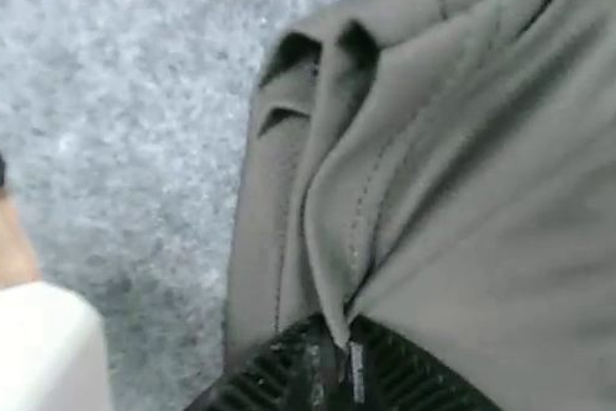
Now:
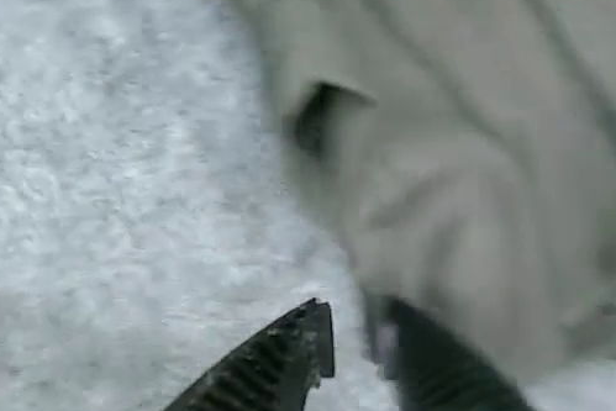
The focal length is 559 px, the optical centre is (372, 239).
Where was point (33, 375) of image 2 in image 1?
hidden
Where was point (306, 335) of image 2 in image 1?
on the gripper
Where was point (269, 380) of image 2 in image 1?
on the gripper
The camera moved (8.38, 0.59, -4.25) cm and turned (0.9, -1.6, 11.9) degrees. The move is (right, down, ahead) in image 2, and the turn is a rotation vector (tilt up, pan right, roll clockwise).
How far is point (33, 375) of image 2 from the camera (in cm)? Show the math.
Same point in image 1: hidden, so can't triangulate
Depth by eye ≈ 17.9 cm
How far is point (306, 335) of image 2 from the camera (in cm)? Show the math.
Same point in image 1: it moves with the camera, so can't triangulate
Depth by eye ≈ 11.9 cm
